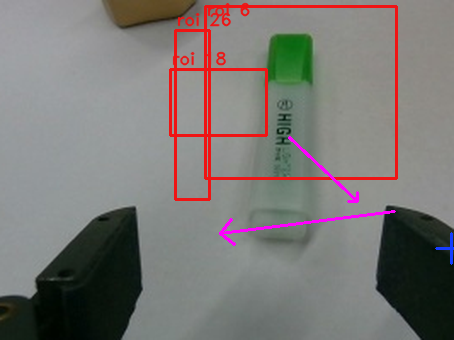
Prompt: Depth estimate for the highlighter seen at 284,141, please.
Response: The highlighter seen at 284,141 sits about 0.169m away.

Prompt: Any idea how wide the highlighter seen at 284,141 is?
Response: 0.025m, roughly.

